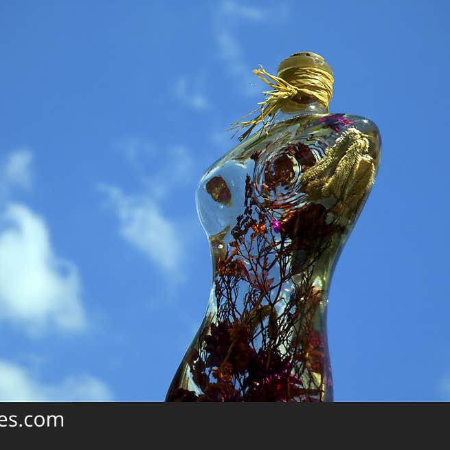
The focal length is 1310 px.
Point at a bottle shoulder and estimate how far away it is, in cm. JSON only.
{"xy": [299, 135], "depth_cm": 66.4}
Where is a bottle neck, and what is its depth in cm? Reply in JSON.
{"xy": [299, 109], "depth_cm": 69.7}
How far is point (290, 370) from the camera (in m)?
0.616
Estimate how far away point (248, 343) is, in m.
0.627
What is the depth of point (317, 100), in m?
0.697
